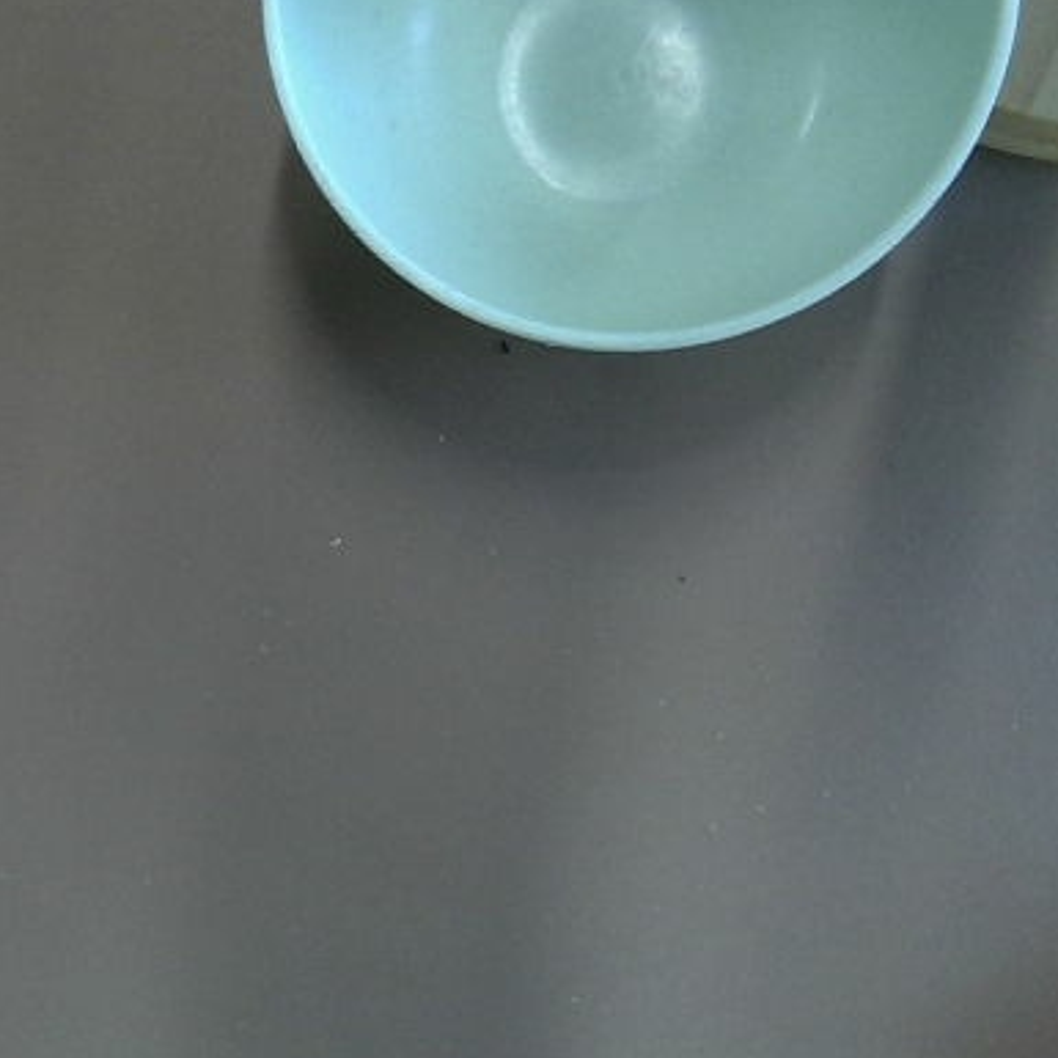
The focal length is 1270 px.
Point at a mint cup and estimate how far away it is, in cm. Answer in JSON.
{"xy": [630, 100], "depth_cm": 27.8}
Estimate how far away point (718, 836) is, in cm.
28.2
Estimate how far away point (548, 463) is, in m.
0.285
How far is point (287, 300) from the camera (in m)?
0.291
